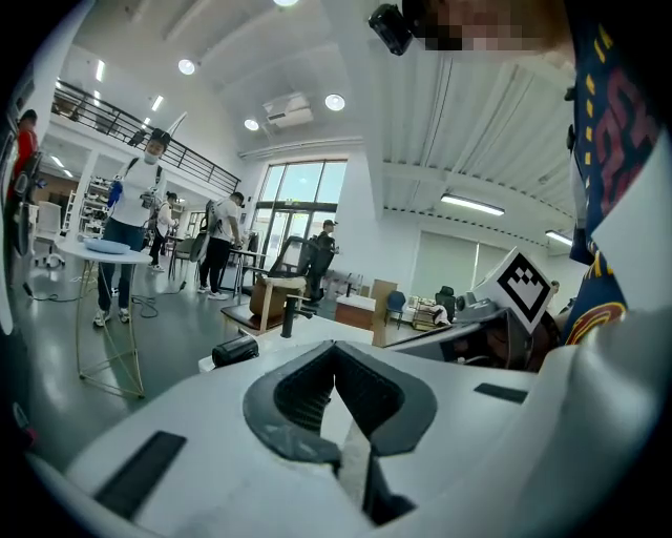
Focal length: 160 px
Between point <328, 292> and point <228, 169>, the one more in the foreground is point <328, 292>.
Looking at point <374, 213> and the hair dryer located at <236, 350>, what sits nearer the lens is the hair dryer located at <236, 350>.
The depth at point <221, 188> is 4.9 m.
The picture puts point <457, 203> at a depth of 2.3 m.
When point <398, 169> and point <197, 325> are compared by camera distance, the farther is point <398, 169>.
The actual distance between the hair dryer located at <236, 350> and point <328, 292> is close to 3.8 m.
